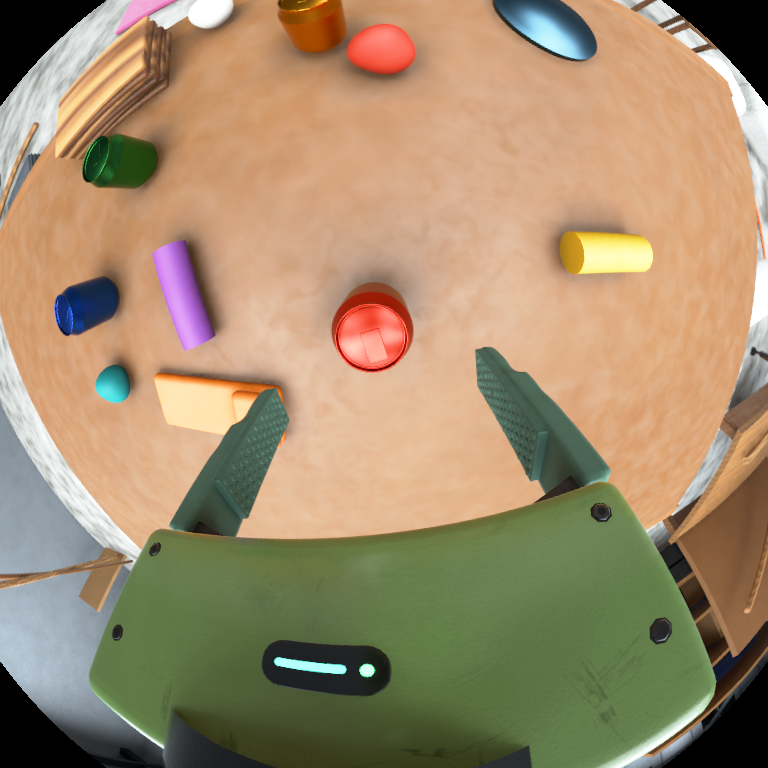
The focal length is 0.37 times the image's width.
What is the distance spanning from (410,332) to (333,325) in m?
0.056

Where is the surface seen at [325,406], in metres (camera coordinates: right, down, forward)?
(-0.067, 0.026, 0.322)

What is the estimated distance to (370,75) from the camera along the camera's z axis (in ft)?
0.511

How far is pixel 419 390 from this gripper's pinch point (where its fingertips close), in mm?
172

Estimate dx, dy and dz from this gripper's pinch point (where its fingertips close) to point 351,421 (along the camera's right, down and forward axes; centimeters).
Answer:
(-3.4, 4.2, 18.5)

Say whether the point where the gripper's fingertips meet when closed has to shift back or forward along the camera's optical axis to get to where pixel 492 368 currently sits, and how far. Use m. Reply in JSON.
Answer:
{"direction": "back", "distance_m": 0.031}

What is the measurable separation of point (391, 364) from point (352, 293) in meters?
0.065

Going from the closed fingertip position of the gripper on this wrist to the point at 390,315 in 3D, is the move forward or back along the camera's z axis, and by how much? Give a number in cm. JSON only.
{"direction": "forward", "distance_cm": 4.5}

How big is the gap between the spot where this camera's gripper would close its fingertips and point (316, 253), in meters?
0.169

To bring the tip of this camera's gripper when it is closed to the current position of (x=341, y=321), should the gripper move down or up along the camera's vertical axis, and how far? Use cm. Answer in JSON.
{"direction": "up", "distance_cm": 4.5}

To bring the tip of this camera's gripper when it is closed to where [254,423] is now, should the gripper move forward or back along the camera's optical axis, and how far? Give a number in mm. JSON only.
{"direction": "back", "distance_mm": 29}

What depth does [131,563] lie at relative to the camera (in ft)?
9.565

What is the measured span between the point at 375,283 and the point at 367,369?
3.21 inches

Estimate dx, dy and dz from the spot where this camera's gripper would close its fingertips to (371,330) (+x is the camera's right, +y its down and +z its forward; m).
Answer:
(-0.005, -0.039, 0.049)

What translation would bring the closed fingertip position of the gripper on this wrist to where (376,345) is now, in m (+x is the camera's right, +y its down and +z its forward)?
(-0.001, -0.029, 0.054)

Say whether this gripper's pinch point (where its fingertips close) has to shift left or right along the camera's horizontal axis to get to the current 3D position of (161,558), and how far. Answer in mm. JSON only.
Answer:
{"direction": "left", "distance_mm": 46}

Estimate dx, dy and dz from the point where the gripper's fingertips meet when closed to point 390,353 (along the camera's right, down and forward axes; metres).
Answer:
(0.009, -0.024, 0.058)

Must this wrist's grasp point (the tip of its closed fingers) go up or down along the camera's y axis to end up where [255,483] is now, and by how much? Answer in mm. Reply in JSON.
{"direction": "down", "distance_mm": 40}

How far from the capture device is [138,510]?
46.8 cm

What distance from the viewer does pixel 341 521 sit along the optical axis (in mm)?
425
